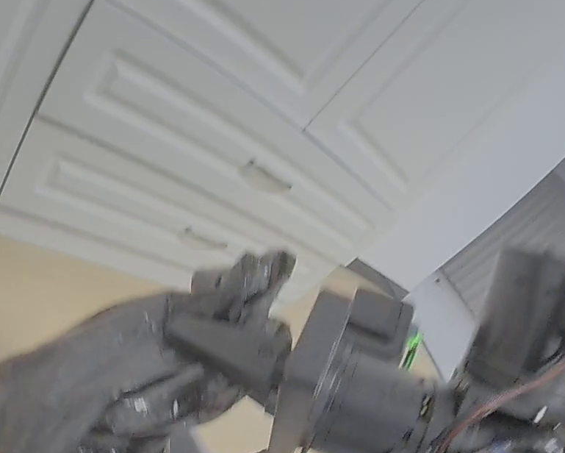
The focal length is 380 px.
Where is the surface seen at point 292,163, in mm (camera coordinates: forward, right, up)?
(723, 19, 115)

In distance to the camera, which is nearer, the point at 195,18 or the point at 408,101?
the point at 195,18

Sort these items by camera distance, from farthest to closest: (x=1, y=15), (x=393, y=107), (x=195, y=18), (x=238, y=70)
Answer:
(x=393, y=107) > (x=238, y=70) > (x=195, y=18) > (x=1, y=15)

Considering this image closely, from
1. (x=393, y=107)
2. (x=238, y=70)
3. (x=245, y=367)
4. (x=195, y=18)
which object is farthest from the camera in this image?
(x=393, y=107)

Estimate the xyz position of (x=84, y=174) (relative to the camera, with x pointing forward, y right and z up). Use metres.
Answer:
(0.566, -0.315, 0.095)

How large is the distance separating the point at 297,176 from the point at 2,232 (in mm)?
564

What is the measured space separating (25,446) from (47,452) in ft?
0.04

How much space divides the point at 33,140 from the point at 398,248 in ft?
6.60

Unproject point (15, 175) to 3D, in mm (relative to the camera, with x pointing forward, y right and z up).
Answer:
(507, -412, 98)

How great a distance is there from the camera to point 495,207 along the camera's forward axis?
7.658 feet

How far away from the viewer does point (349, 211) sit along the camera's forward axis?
2.888ft

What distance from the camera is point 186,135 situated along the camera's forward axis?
596 mm

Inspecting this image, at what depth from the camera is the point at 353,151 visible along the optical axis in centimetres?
77.5

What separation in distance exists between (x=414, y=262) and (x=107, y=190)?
6.969ft

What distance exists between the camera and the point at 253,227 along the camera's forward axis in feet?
2.63

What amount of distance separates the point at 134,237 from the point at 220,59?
14.50 inches

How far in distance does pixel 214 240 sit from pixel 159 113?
1.030 feet

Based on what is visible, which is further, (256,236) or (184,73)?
(256,236)

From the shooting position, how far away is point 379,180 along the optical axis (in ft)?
2.84

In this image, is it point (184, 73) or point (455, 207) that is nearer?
point (184, 73)

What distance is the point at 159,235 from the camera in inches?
28.45

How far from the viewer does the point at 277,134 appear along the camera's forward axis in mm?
667

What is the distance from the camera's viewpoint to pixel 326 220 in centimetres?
87.2
